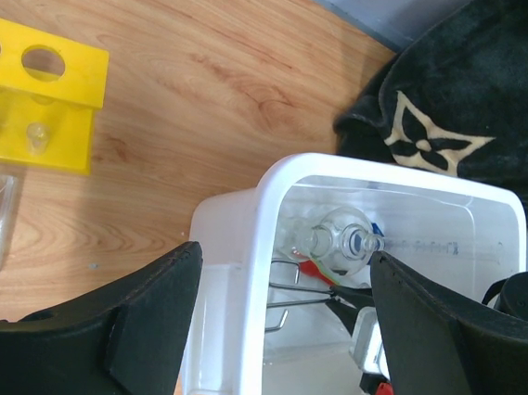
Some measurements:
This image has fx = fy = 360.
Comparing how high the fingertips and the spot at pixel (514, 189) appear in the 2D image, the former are lower.
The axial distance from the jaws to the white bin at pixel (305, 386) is 3.6 centimeters.
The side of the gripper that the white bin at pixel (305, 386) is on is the right.
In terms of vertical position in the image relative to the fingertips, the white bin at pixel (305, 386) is further down.
